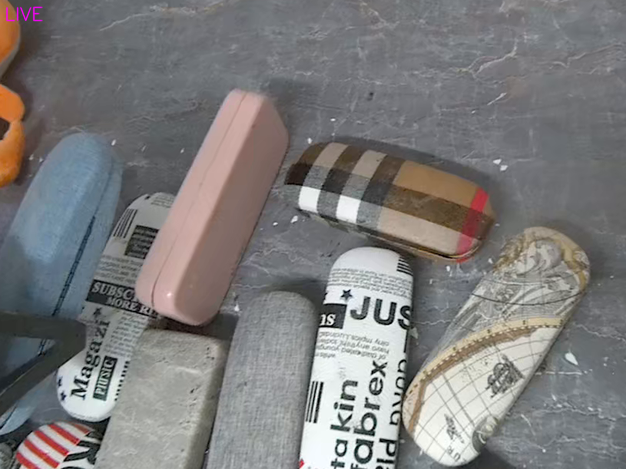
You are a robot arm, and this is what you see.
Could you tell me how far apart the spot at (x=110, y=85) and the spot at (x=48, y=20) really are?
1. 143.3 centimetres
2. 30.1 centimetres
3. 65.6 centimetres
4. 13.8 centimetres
4
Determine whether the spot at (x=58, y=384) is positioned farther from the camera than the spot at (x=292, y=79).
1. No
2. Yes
1
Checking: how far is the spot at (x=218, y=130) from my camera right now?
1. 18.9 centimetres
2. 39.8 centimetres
2
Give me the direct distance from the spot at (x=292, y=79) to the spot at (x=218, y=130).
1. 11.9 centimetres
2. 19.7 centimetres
1
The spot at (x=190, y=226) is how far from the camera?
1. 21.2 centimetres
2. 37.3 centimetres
2
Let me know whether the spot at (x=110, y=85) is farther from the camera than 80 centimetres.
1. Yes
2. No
2
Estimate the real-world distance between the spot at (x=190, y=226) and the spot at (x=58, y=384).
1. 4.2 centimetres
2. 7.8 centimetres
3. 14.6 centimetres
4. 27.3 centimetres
3
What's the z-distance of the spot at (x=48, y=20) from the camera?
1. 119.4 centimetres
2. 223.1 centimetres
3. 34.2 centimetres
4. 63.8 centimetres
4
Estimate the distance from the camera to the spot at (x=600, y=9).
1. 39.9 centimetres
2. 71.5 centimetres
1
